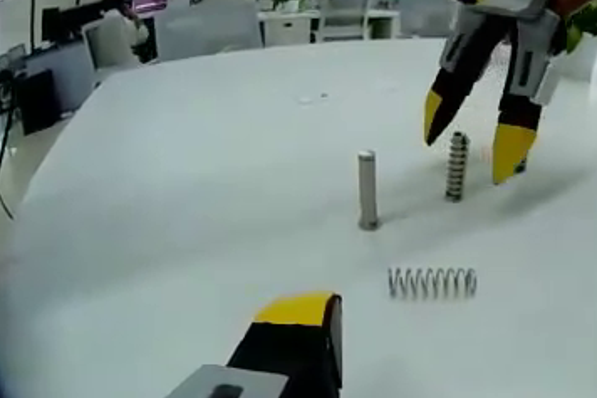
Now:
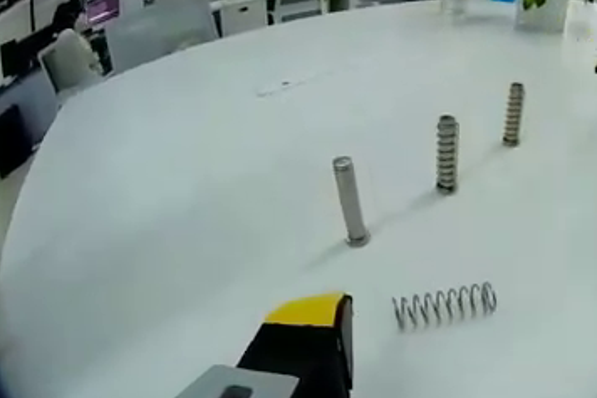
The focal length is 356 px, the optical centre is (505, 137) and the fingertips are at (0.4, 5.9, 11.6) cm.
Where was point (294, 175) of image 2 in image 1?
[317, 171]
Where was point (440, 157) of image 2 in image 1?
[451, 167]
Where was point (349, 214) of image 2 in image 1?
[366, 201]
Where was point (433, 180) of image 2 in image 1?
[443, 187]
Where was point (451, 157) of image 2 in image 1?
[461, 168]
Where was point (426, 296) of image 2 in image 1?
[418, 271]
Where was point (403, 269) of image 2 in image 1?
[405, 252]
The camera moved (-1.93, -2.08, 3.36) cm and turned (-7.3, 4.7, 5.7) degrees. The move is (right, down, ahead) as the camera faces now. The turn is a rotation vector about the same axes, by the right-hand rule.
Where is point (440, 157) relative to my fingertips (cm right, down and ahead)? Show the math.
In image 1: (451, 167)
Lens distortion: small
Without the rotation = (451, 167) rotated by (7.3, -4.7, -5.7) degrees = (422, 128)
Disparity in y = 128 - 157 = -29 px
Pixels from centre = 128 - 137 = -9 px
Depth = (focal length * move down - pixels from centre * move ahead) / disparity = (356 * (-2.08) - (-9) * 3.36) / (-29) = (-740.48 - (-30.24)) / (-29) = -710.24 / (-29) = 24.5 cm
Right of the camera = (x - centre x) * depth / focal length = (440 - 505) * 24.5 / 356 = -4.5 cm
Down from the camera = (y - centre y) * depth / focal length = (157 - 137) * 24.5 / 356 = 1.4 cm
From the fingertips = (right, down, depth) - fingertips = (-4.5, 1.4, 24.5) - (0.4, 5.9, 11.6) = (-4.9, -4.5, 12.9) cm
Between the fingers? no
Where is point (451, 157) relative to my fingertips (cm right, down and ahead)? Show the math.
In image 1: (461, 168)
Lens distortion: small
Without the rotation = (461, 168) rotated by (7.3, -4.7, -5.7) degrees = (432, 128)
Disparity in y = 128 - 157 = -29 px
Pixels from centre = 128 - 137 = -9 px
Depth = (focal length * move down - pixels from centre * move ahead) / disparity = (356 * (-2.08) - (-9) * 3.36) / (-29) = (-740.48 - (-30.24)) / (-29) = -710.24 / (-29) = 24.5 cm
Right of the camera = (x - centre x) * depth / focal length = (451 - 505) * 24.5 / 356 = -3.7 cm
Down from the camera = (y - centre y) * depth / focal length = (157 - 137) * 24.5 / 356 = 1.4 cm
From the fingertips = (right, down, depth) - fingertips = (-3.7, 1.4, 24.5) - (0.4, 5.9, 11.6) = (-4.1, -4.5, 12.9) cm
Between the fingers? no
